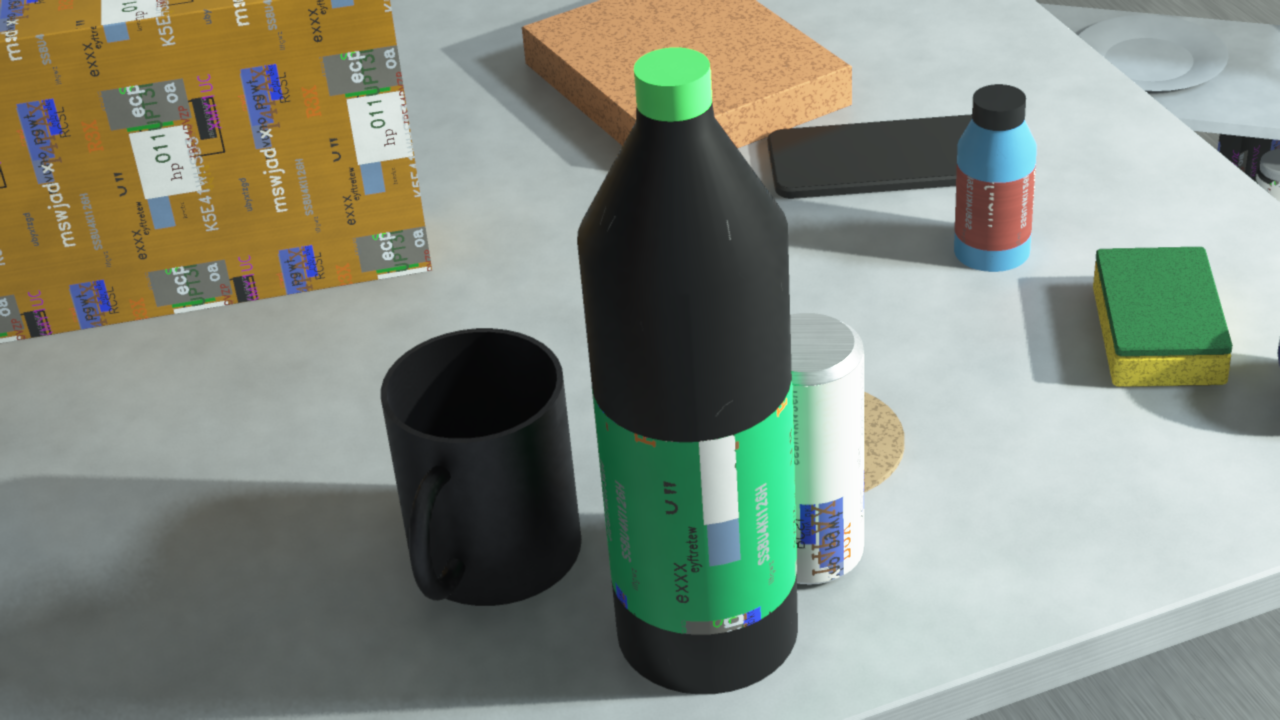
**Question:** what depth is the sponge seen at (1161, 317) at
**Answer:** ~44.0 inches.

**Question:** Need depth of the bottle seen at (692, 391) from the camera.
**Answer:** ~33.4 inches.

**Question:** camera to pixel (1089, 200) distance pls
**Answer:** ~49.6 inches.

